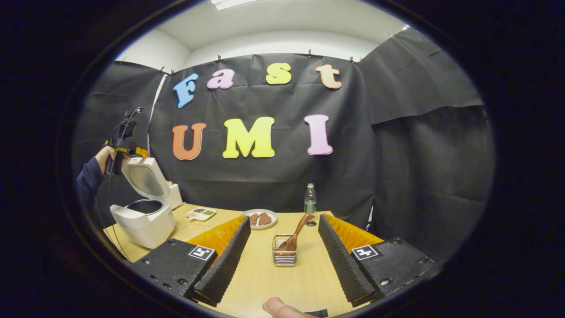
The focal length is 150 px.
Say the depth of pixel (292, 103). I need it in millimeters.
It's roughly 946mm from the lens.

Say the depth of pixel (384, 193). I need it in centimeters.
Approximately 77.4cm.

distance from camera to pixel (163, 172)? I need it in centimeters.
About 83.9cm.

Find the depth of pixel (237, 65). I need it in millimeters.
It's roughly 913mm from the lens.

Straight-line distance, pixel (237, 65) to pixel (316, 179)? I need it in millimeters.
I get 1255mm.

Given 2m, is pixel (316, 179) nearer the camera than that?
yep

